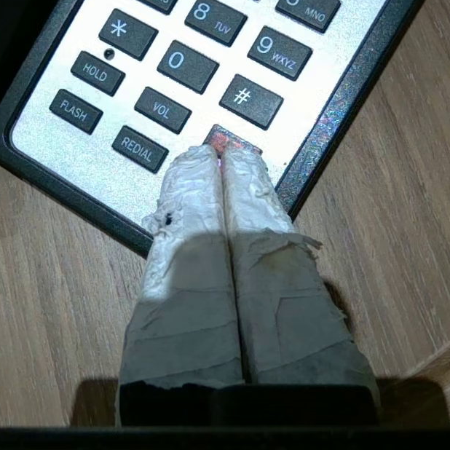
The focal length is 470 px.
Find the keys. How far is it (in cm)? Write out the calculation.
Pixel: (219, 21)
Edges: (191, 8), (238, 31)
Size in pixels = sqrt((238 - 191)^2 + (31 - 8)^2) = 52 px
Physical size ≈ 1.5 cm
Depth = focal length * physical size / size in pixels = 470 * 1.5 / 52 = 13.6 cm
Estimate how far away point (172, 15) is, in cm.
13.2
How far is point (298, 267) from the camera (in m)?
0.084
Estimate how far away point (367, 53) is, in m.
0.124
